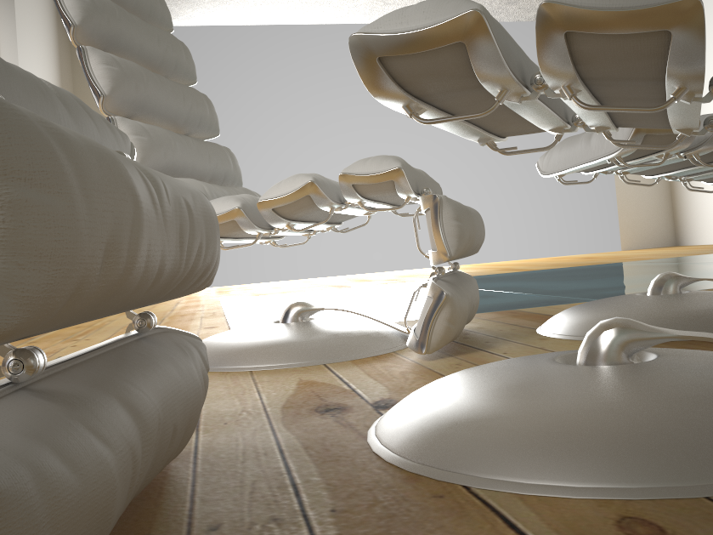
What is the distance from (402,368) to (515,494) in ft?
2.29

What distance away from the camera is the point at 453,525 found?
568 millimetres

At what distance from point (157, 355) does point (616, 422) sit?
416mm

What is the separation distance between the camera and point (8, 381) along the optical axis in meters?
0.47

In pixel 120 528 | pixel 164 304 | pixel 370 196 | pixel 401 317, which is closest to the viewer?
pixel 120 528

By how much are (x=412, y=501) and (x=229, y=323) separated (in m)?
2.05

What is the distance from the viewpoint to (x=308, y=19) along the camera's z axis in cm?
705

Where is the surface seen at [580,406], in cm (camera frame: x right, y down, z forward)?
(20, 13, 69)

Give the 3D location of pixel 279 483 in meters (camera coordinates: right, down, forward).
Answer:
(-0.07, 0.20, 0.71)

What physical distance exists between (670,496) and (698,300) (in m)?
1.01

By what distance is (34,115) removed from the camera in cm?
39

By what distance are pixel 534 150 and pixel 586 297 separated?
1.52m

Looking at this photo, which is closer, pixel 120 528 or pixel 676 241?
pixel 120 528

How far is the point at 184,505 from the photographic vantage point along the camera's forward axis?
673 mm

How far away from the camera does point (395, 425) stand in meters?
0.81

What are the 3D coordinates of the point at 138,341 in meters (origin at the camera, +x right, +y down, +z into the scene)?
(-0.21, 0.07, 0.73)

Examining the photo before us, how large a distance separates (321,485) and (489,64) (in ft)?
1.32

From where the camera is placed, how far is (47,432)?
427 mm

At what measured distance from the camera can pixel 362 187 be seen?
1407 millimetres

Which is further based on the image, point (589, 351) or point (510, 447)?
point (589, 351)

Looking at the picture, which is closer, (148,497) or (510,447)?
(510,447)

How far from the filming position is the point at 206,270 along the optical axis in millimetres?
739

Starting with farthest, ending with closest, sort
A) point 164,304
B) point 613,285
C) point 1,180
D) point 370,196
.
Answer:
point 164,304 → point 613,285 → point 370,196 → point 1,180
